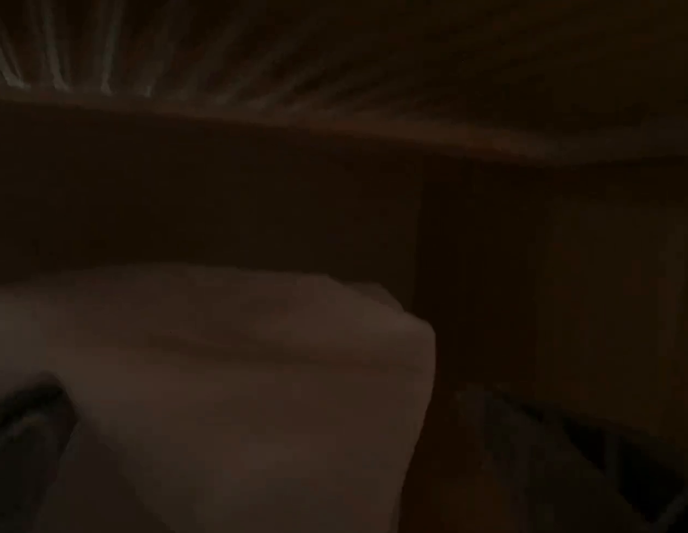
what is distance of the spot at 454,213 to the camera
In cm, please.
Looks like 33.8 centimetres.
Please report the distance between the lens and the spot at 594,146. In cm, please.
I'd estimate 21.8 centimetres.
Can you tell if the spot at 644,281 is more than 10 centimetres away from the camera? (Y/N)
Y.
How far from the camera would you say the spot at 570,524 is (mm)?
I'd estimate 83 millimetres.
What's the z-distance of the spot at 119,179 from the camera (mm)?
276 millimetres.
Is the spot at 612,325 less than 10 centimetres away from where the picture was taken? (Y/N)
N.
